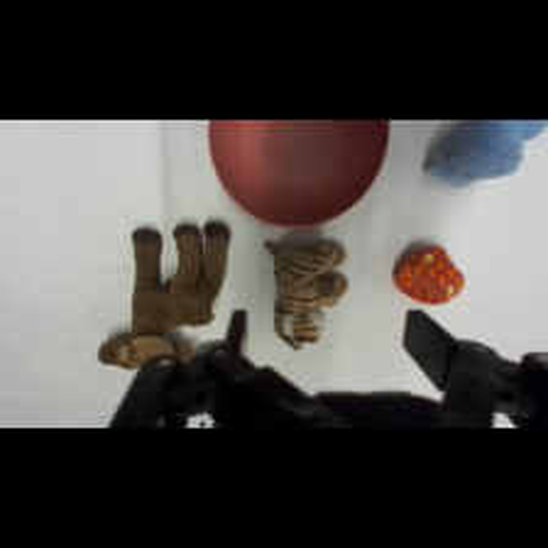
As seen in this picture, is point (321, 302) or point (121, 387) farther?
point (121, 387)

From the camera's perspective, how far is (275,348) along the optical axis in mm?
442

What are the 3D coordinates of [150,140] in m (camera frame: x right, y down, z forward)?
(-0.148, -0.163, 0.351)

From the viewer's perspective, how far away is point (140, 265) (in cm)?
37.3

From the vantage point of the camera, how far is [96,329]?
17.25 inches

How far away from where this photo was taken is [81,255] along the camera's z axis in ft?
1.32

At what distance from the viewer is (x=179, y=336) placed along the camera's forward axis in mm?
439

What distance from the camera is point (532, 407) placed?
0.10 metres

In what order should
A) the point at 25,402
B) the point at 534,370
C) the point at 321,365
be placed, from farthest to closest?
the point at 25,402
the point at 321,365
the point at 534,370

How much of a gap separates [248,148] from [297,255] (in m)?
0.14

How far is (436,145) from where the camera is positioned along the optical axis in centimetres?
34.6

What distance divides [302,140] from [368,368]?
1.098 ft

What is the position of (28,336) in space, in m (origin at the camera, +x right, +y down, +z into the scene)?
(-0.372, 0.089, 0.445)

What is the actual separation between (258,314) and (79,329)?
267 mm

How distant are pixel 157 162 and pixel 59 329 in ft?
0.96

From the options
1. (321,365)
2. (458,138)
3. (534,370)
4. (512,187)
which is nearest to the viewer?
(534,370)

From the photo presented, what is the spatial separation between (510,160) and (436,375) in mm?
269

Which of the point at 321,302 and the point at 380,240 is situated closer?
the point at 321,302

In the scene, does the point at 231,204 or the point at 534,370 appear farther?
the point at 231,204

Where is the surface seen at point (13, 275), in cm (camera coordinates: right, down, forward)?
(-36.5, -0.4, 41.3)

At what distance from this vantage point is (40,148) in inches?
14.04

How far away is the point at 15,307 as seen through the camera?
1.409 feet

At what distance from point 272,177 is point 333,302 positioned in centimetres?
16.6
